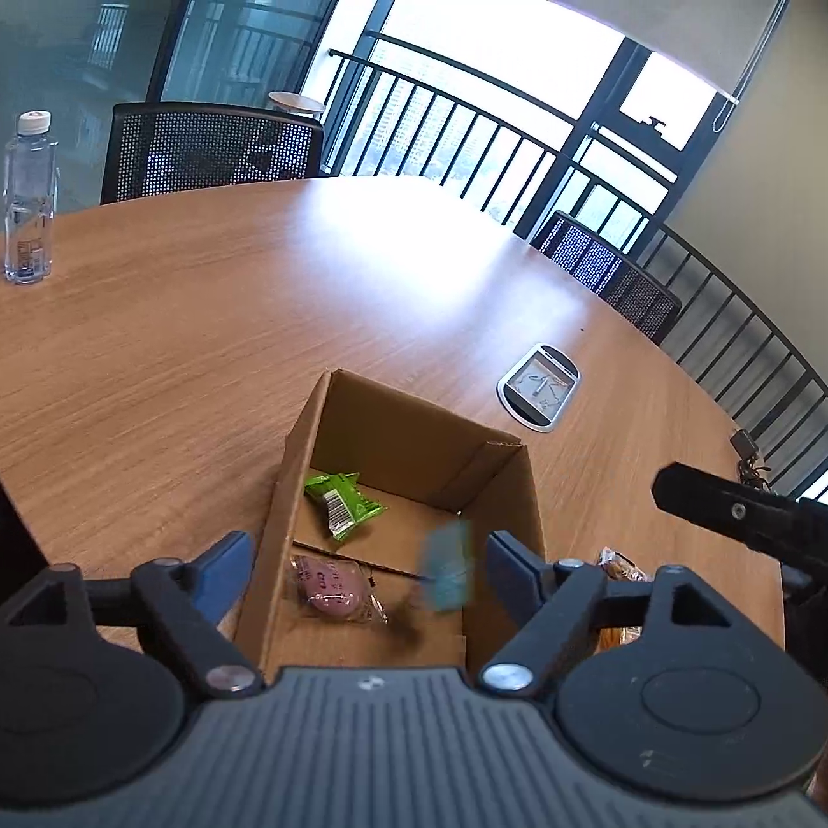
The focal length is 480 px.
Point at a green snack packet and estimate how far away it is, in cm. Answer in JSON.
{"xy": [337, 493], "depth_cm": 33.0}
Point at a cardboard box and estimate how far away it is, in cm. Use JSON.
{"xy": [425, 461], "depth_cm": 36.0}
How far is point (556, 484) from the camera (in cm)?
50.1
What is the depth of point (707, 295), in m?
1.484
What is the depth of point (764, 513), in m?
0.114
